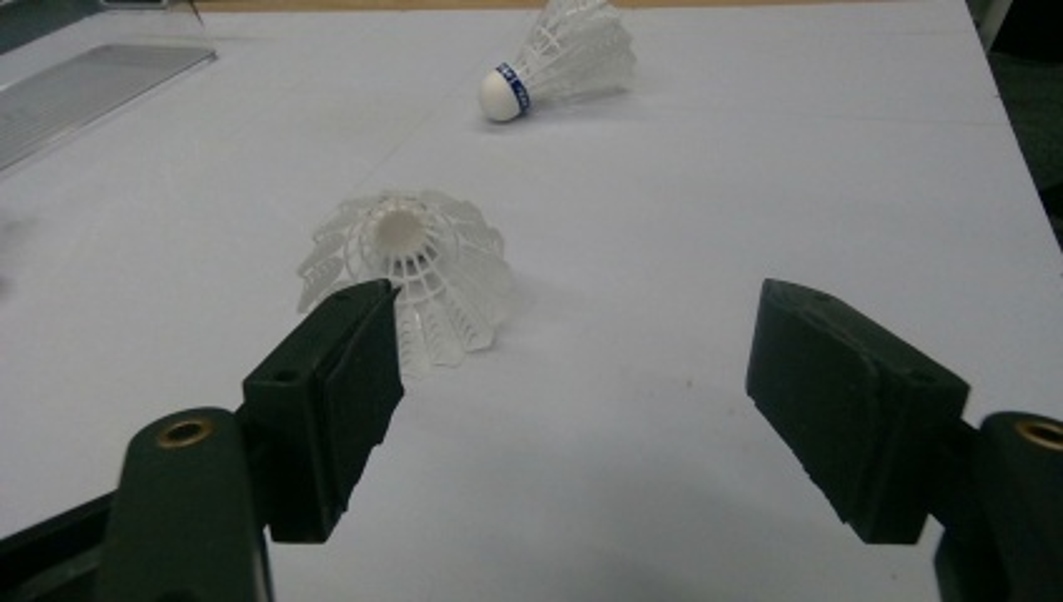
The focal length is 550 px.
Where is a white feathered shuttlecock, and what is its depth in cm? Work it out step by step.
Location: (572, 63)
Edges: (492, 71), (627, 33)
Size in pixels = √((627 - 492)² + (71 - 33)²) = 140 px
True size ≈ 7.1 cm
Depth = focal length × true size / size in pixels = 550 × 7.1 / 140 = 27.9 cm
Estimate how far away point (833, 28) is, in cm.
32.9
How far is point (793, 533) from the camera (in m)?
0.127
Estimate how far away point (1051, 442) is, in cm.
6.2
